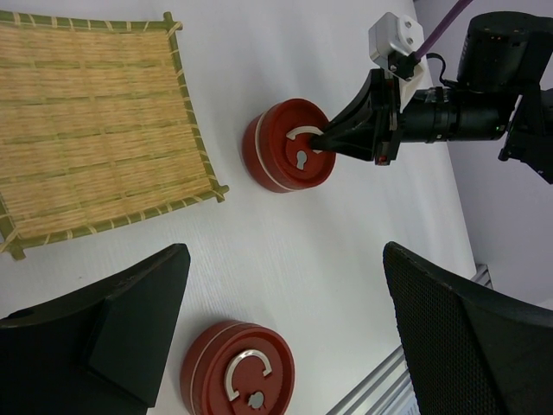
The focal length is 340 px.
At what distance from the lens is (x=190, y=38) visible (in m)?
0.42

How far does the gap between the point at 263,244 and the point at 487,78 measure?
1.020 feet

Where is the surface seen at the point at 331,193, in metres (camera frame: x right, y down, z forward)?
(0.082, -0.024, 0.551)

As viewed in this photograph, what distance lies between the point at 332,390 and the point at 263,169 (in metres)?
0.34

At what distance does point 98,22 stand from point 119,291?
14.35 inches

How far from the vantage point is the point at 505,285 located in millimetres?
876

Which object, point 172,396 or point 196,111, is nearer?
point 172,396

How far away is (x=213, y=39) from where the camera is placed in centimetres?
44.4

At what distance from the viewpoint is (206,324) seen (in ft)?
1.29

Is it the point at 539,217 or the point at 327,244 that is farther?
the point at 539,217

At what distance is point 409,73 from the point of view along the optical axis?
294 mm

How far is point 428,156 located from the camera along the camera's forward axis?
30.25 inches

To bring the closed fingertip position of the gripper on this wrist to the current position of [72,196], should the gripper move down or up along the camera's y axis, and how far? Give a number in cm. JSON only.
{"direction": "up", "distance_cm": 3.0}

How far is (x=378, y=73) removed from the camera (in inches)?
13.68

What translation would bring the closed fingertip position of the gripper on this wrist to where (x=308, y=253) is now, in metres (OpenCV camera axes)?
(0.039, 0.049, 0.355)

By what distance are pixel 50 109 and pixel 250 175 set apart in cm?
23.0

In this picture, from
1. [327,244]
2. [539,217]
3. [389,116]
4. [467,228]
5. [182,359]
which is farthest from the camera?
[467,228]

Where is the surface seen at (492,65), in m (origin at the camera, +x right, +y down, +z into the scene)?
(0.193, -0.130, 0.303)

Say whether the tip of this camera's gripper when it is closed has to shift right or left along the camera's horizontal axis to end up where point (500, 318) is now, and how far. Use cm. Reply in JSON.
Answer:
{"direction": "right", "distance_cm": 4.4}

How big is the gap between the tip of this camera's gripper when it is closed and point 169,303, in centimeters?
5.1

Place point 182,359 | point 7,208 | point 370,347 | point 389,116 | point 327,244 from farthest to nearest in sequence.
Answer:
1. point 370,347
2. point 327,244
3. point 182,359
4. point 389,116
5. point 7,208

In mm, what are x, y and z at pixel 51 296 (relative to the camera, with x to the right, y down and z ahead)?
(-208, 81, 303)

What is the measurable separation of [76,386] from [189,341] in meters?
0.33

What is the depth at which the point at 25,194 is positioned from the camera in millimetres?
292

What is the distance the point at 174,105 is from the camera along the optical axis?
393mm

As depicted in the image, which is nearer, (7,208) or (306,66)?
(7,208)

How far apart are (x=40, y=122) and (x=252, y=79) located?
0.883 ft
